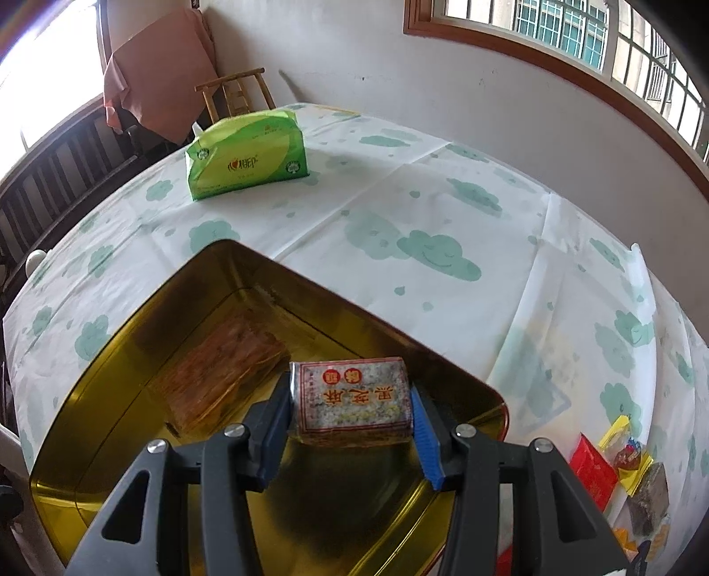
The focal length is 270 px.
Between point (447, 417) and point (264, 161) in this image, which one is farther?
point (264, 161)

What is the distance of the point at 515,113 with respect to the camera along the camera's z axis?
25.12 inches

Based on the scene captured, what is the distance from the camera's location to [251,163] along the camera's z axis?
0.775 feet

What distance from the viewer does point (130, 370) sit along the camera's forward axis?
4.75 inches

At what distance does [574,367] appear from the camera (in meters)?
0.148

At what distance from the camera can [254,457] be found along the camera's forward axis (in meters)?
0.068

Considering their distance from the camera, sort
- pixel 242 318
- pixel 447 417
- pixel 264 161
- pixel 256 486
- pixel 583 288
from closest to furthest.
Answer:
pixel 256 486 < pixel 447 417 < pixel 242 318 < pixel 583 288 < pixel 264 161

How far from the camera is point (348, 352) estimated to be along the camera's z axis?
151 mm

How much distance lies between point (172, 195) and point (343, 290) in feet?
0.882

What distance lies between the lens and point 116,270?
7.90 inches

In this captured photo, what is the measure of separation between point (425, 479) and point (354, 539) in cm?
4.8

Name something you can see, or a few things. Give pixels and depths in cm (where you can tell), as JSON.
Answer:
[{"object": "red packet", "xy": [594, 470]}, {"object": "gold tray", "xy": [111, 452]}, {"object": "wrapped snack bar", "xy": [355, 397], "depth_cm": 10.2}, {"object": "yellow-wrapped sweet", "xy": [627, 457]}]

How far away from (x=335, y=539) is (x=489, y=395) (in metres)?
0.103

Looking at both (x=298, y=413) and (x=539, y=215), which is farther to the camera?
(x=539, y=215)

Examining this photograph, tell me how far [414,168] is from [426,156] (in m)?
0.047

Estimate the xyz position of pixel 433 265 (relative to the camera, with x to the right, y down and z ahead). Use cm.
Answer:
(6.4, -3.1, 19.9)

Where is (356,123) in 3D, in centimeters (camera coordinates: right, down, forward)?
(1.3, -30.6, 38.1)

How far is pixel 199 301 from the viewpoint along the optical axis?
0.492 ft
